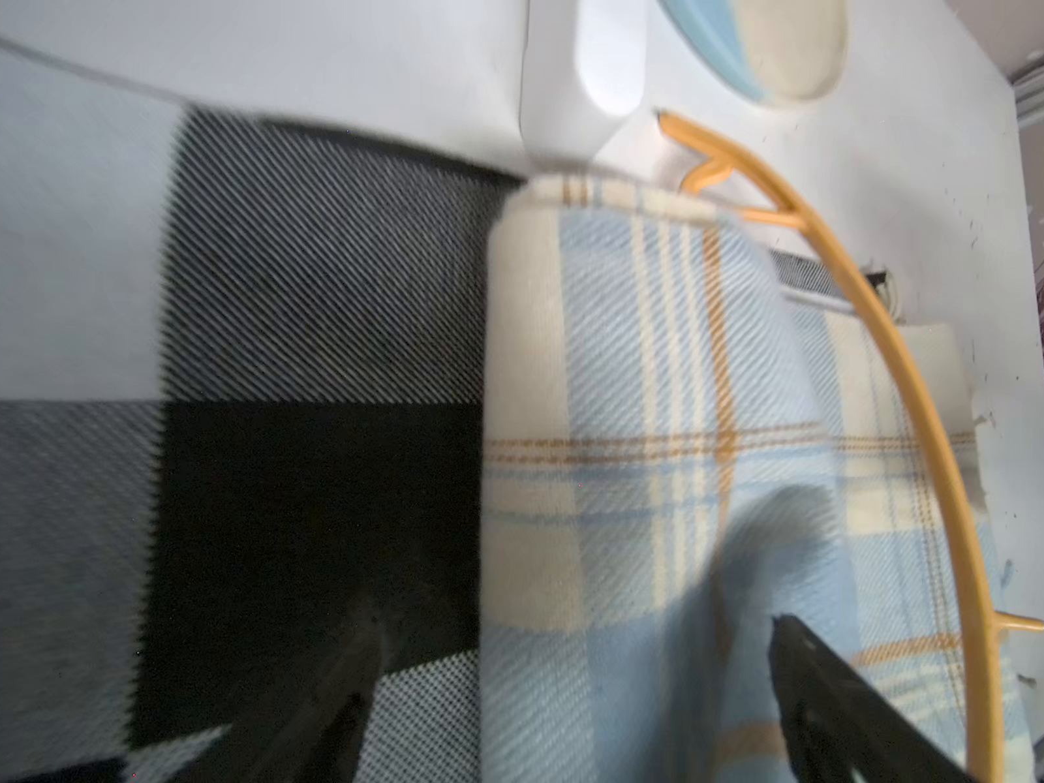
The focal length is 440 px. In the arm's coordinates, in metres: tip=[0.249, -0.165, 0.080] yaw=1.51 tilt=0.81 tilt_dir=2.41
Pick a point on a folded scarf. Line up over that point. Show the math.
Folded scarf: pixel (639, 407)
Spot straight below the gripper: (539, 605)
Gap right in the image ≈ 0.025 m
Gap up in the image ≈ 0.048 m
Image right, in the arm's axes = (cos(yaw), sin(yaw)) = (cos(1.51), sin(1.51)) = (0.061, 0.998)
Image up, in the arm's axes = (-sin(yaw), cos(yaw)) = (-0.998, 0.061)
Move = gap right · image right + gap up · image up = 0.025 · (0.061, 0.998) + 0.048 · (-0.998, 0.061) = (-0.046, 0.028) m
New position = tip + move = (0.249, -0.165) + (-0.046, 0.028) = (0.203, -0.137) m
Distance to move = √((-0.046)² + 0.028²) = 0.054 m
Lined up before moving (within 0.02 m)? 0.054 ≥ 0.02, so no
